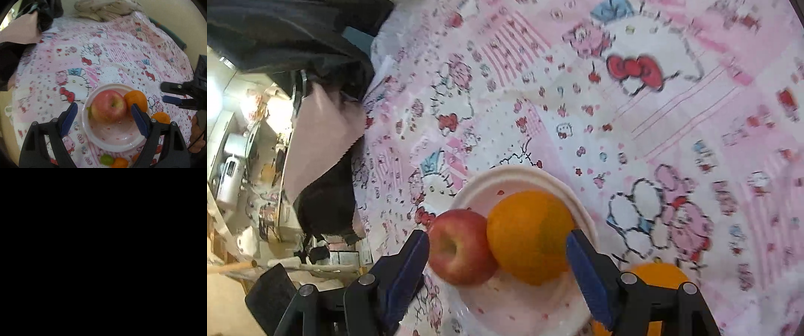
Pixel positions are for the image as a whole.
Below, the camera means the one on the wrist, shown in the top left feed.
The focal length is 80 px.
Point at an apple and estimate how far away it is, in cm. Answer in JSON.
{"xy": [109, 105], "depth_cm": 16.1}
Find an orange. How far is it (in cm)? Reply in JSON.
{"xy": [136, 100], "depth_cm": 18.1}
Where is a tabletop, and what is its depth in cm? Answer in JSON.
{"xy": [116, 54], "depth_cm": 35.3}
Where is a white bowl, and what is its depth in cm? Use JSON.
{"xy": [113, 142], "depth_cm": 16.6}
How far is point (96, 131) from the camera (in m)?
0.175
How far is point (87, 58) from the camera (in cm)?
31.1
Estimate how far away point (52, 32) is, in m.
0.389
